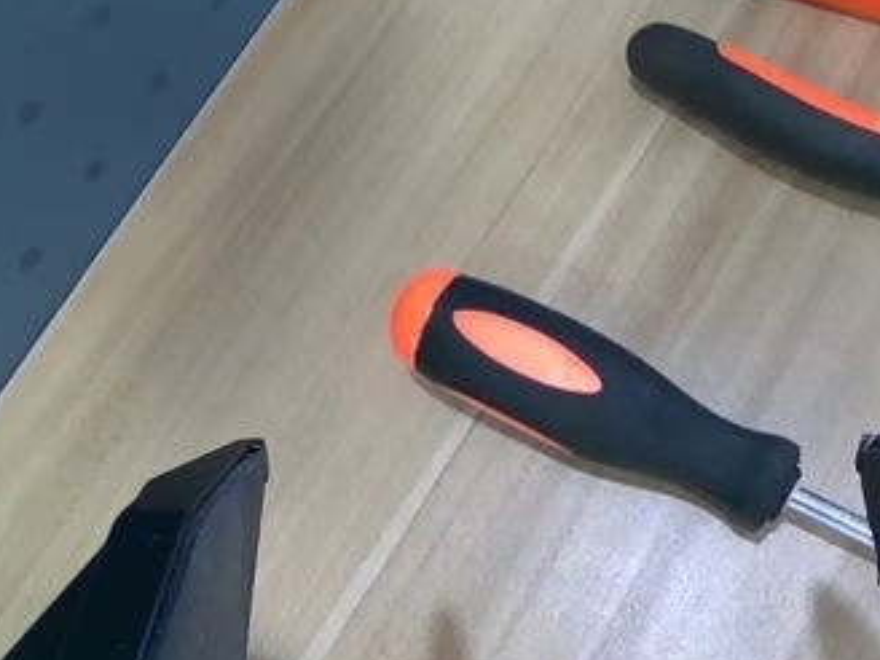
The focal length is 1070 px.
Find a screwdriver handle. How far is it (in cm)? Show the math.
Location: (470, 334)
Opposite edges: (397, 300), (786, 494)
Size in the image = √((786 − 397)² + (494 − 300)²) = 435 px
Physical size ≈ 8.4 cm
Depth = focal length × physical size / size in the image = 1070 × 8.4 / 435 = 20.7 cm
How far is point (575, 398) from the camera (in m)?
0.199
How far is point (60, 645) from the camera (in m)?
0.087
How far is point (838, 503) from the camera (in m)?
0.204
